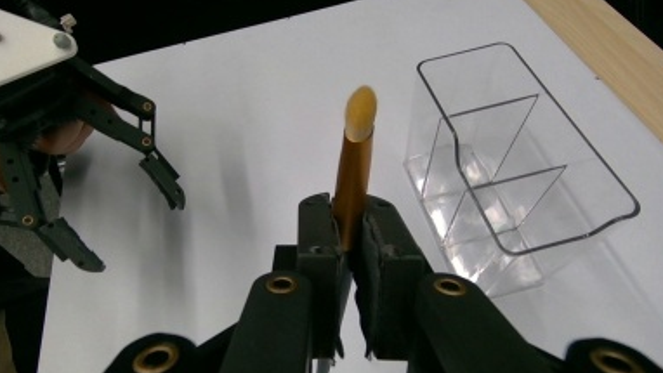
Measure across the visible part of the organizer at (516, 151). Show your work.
True size ≈ 11.5 cm
Edge pixels: (424, 211), (565, 113)
Apparent size = √((565 − 424)² + (211 − 113)²) = 172 px
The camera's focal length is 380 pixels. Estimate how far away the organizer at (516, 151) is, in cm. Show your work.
Distance = focal length × true size / apparent size = 380 × 11.5 / 172 = 25.4 cm
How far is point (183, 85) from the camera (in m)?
0.401
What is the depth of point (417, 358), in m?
0.073
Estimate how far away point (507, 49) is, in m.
0.235
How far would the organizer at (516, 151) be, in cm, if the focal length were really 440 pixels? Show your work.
Distance = focal length × true size / apparent size = 440 × 11.5 / 172 = 29.4 cm
